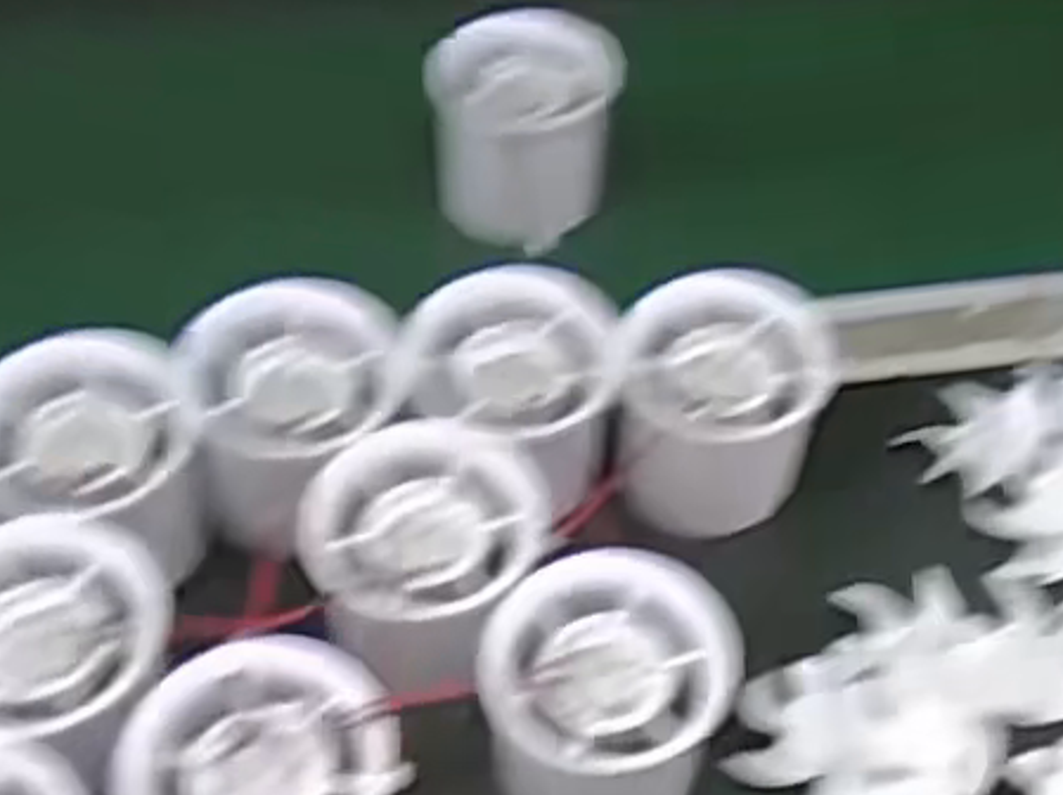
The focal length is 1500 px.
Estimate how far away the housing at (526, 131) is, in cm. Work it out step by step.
Edges: (527, 8), (527, 255)
True size ≈ 8.0 cm
Size in pixels = 255 − 8 = 247 px
Depth = focal length × true size ÷ size in pixels = 1500 × 8.0 ÷ 247 = 48.6 cm
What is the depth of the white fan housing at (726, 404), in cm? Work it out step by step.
Edges: (726, 269), (726, 537)
True size ≈ 7.6 cm
Size in pixels = 537 − 269 = 268 px
Depth = focal length × true size ÷ size in pixels = 1500 × 7.6 ÷ 268 = 42.5 cm
